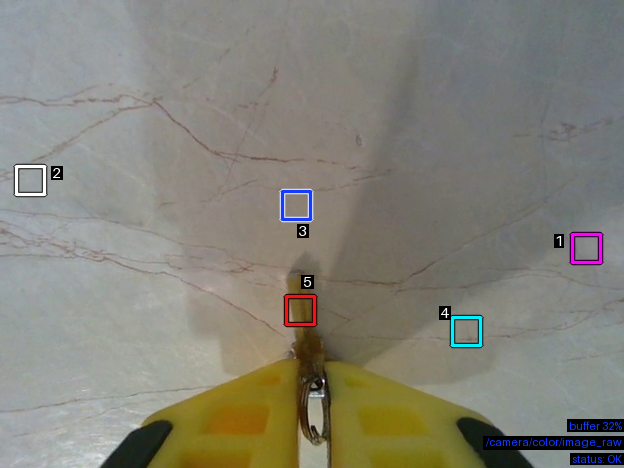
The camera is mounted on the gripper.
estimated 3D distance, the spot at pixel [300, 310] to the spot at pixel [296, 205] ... 2.5 cm.
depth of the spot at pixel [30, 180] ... 7.9 cm.
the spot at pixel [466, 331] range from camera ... 8.6 cm.
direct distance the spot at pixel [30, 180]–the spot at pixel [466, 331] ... 9.9 cm.
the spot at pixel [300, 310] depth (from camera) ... 8.6 cm.
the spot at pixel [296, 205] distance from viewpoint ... 7.7 cm.
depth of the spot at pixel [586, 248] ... 7.7 cm.
